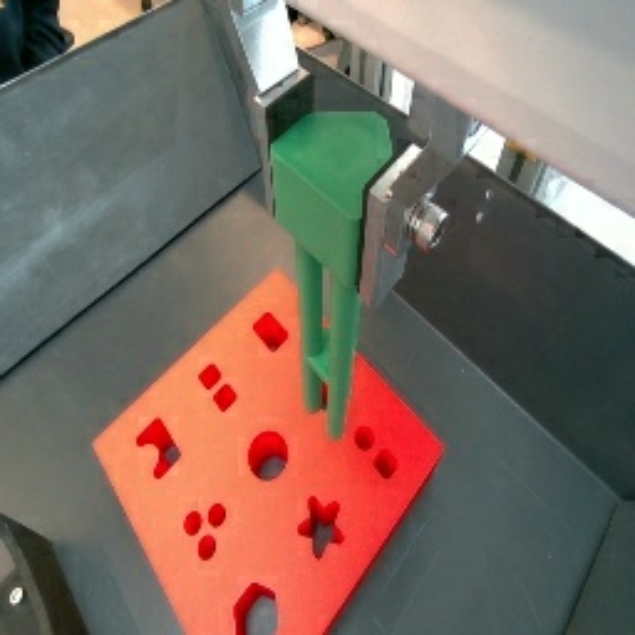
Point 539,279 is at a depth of 0.34 meters.
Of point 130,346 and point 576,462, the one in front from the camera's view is point 576,462.
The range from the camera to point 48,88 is 0.47 meters.
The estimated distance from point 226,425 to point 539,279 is 0.30 meters.
